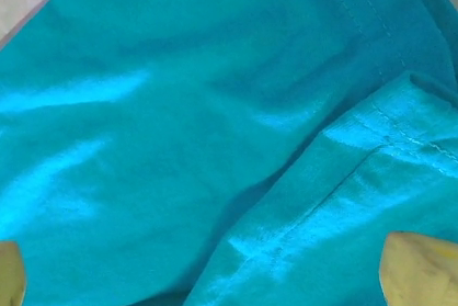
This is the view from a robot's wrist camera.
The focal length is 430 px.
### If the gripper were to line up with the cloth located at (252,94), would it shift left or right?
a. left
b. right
b.

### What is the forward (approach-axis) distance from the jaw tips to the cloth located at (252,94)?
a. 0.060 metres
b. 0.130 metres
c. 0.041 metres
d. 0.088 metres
a.

